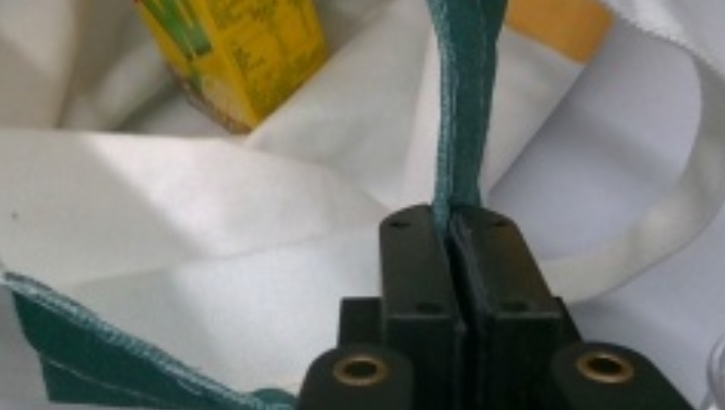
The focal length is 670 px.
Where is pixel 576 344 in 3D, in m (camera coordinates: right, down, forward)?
(0.024, 0.015, 0.072)

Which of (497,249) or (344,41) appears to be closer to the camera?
(497,249)

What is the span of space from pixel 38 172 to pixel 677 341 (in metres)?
0.198

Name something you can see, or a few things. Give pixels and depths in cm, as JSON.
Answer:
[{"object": "green-trimmed hem", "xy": [460, 44], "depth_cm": 10.8}]

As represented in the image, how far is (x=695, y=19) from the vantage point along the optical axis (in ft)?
0.880

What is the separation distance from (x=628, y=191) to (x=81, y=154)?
0.181 meters

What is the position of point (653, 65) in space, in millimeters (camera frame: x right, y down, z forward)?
(114, -55, 257)

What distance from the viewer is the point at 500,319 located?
74mm

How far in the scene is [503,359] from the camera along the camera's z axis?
75 millimetres

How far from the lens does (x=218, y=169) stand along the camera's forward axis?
214 millimetres

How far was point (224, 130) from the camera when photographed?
0.927 ft

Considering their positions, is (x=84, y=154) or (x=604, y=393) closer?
(x=604, y=393)

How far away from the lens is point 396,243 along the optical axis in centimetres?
9.7

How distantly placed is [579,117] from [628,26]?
0.057 metres

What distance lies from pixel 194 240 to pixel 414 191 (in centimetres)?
7.4

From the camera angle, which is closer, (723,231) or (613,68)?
(723,231)

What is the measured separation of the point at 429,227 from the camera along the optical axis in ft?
0.342

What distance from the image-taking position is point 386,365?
0.070 m
